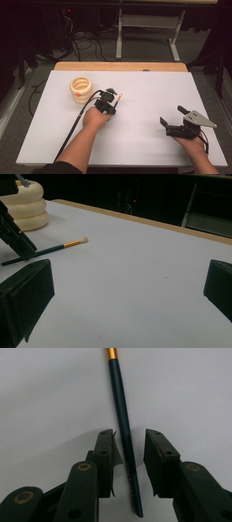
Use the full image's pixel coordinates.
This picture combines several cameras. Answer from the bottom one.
Relative to the camera, pixel (x=191, y=492) sits at a depth of 5.7 centimetres.
Comparing the brush at (x=124, y=431) with pixel (x=164, y=494), the nearer to the camera is pixel (x=164, y=494).
Along the camera's viewing axis, pixel (x=180, y=390) is 12.0 centimetres out.
Pixel (x=163, y=505) is at a depth of 11.2 centimetres.
Relative to the camera, pixel (x=227, y=511) sits at a depth of 4.8 centimetres.
The estimated depth of pixel (x=143, y=443) from the camera is 11.4 centimetres.
The range from the camera to pixel (x=40, y=438) is 10.6 centimetres.
Pixel (x=143, y=443) and the brush at (x=124, y=431) sit about 1.7 centimetres from each other.
